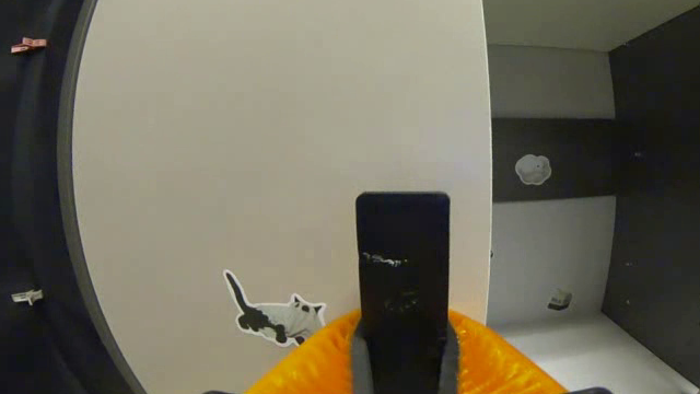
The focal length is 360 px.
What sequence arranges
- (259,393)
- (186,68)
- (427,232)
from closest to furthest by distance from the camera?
(259,393) → (427,232) → (186,68)

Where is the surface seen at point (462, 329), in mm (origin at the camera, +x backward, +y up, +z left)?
(-121, -59, -41)

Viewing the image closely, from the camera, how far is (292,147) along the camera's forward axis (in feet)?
0.518

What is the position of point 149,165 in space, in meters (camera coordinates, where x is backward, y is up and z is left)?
(-0.174, 0.016, 0.114)

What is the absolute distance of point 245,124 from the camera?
0.525 ft

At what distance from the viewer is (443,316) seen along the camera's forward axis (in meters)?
0.117

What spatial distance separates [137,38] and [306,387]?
22.0cm

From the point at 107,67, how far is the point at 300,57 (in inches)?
5.45

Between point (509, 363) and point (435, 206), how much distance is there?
6.5 centimetres

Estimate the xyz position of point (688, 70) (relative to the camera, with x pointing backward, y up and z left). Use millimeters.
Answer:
(-176, 117, -292)

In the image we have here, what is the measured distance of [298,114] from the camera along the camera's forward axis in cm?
15.5

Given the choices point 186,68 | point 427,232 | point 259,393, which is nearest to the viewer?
point 259,393

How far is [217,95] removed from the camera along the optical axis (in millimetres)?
161

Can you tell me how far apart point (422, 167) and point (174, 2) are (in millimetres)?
179

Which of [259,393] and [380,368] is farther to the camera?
[380,368]

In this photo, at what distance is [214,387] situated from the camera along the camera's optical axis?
195 mm

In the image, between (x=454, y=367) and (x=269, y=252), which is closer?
(x=454, y=367)

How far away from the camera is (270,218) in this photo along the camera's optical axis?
16.5 centimetres

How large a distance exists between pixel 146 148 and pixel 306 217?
0.342 ft

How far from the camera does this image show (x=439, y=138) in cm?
14.6

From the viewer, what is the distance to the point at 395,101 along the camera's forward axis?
0.147 metres

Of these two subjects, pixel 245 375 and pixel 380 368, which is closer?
pixel 380 368

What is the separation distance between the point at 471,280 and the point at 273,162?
0.365 feet
